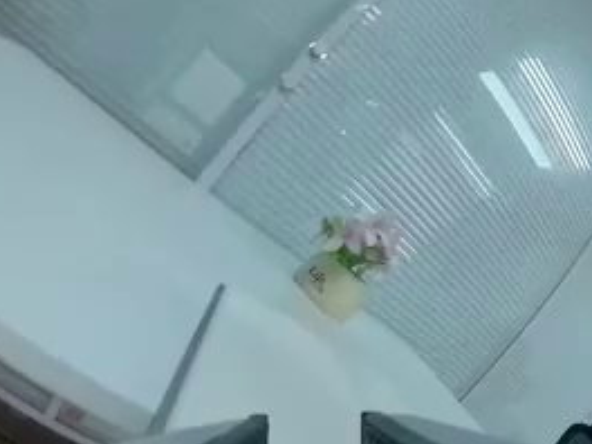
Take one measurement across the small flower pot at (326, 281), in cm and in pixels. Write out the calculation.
Physical span ≈ 11.8 cm
Edge pixels: (308, 261), (357, 310)
Span in pixels = √((357 − 308)² + (310 − 261)²) = 69 px
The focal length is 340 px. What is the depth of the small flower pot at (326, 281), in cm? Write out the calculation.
Depth = focal length × physical span / span in pixels = 340 × 11.8 / 69 = 58.1 cm
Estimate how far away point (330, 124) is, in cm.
73.2
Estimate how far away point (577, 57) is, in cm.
81.7
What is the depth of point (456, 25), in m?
0.719
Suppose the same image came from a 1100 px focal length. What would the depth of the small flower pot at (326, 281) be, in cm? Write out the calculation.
Depth = focal length × physical span / span in pixels = 1100 × 11.8 / 69 = 188.1 cm
